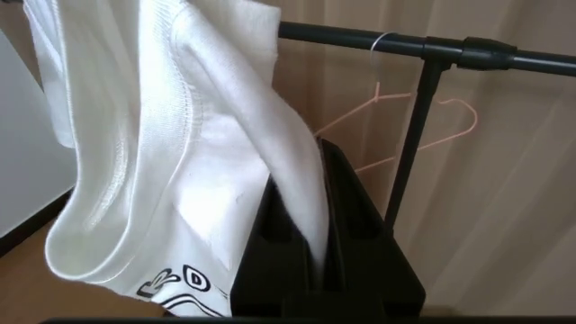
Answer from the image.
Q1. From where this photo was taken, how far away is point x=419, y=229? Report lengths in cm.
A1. 92.5

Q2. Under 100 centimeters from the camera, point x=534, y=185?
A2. Yep.

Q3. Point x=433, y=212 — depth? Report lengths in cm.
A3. 85.2

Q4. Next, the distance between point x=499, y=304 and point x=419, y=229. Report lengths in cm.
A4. 44.0

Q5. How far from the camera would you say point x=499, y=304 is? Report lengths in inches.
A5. 39.6

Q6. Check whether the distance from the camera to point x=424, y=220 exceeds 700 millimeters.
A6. Yep.

